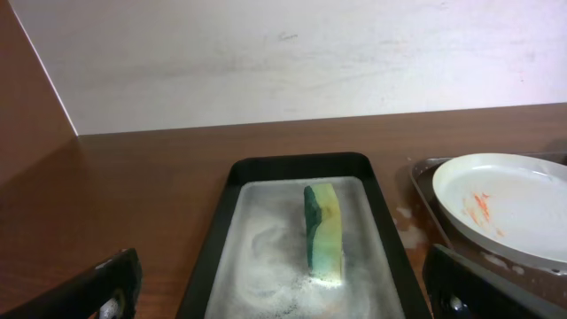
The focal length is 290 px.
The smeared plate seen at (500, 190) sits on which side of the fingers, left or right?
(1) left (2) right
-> 2
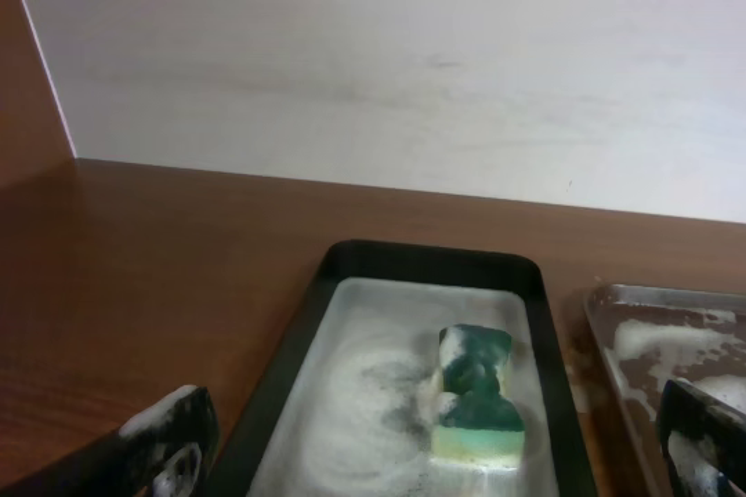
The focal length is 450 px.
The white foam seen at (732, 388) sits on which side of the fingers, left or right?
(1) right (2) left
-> 1
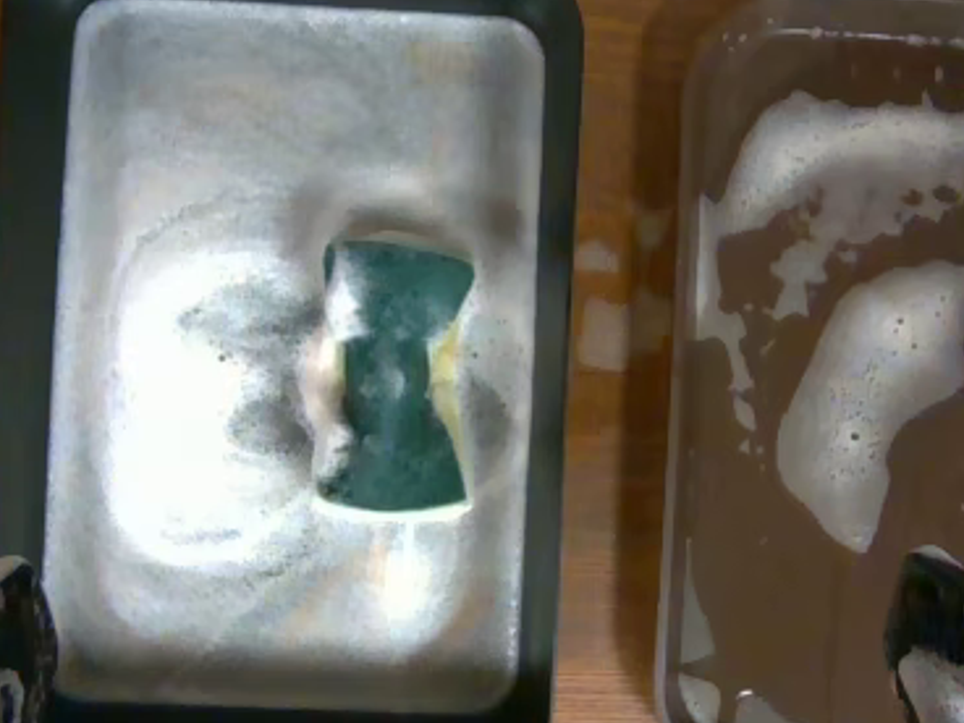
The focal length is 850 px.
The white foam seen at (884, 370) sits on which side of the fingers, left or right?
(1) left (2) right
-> 2
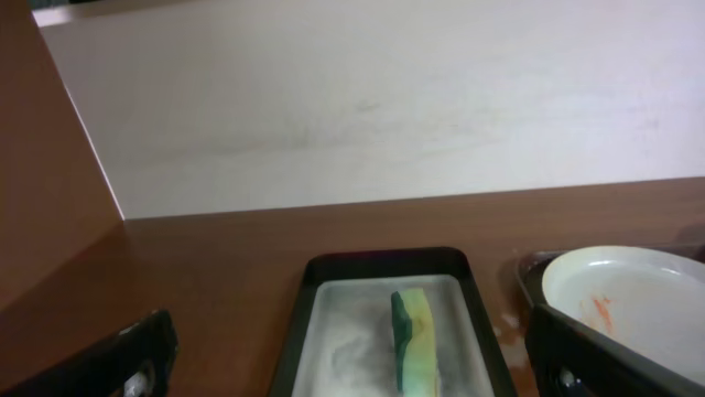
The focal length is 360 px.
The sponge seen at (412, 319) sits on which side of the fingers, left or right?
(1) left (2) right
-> 2
